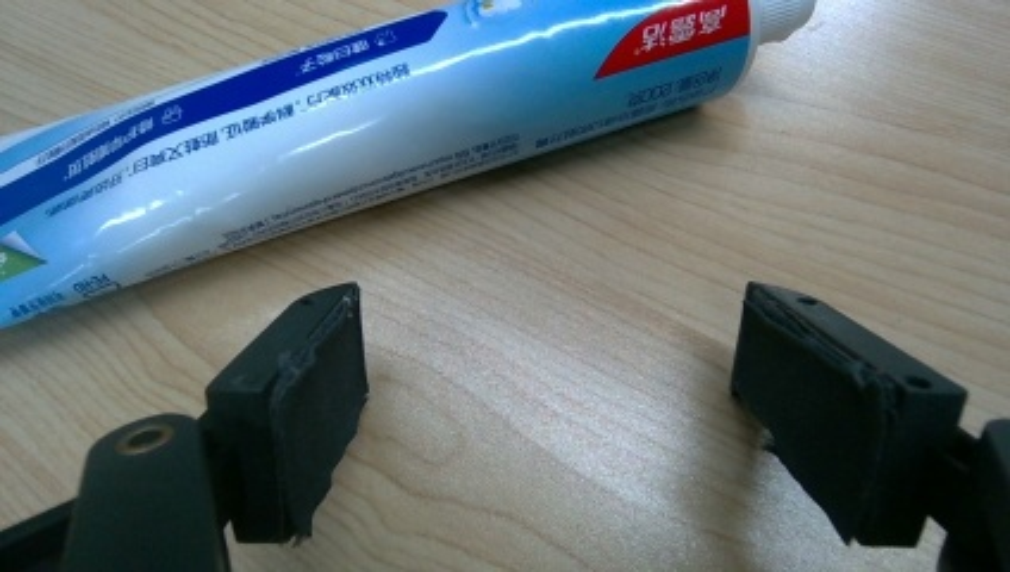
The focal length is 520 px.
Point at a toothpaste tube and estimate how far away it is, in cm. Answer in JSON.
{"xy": [148, 184], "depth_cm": 10.4}
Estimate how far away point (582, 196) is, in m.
0.130
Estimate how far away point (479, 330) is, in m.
0.113
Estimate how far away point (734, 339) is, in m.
0.112
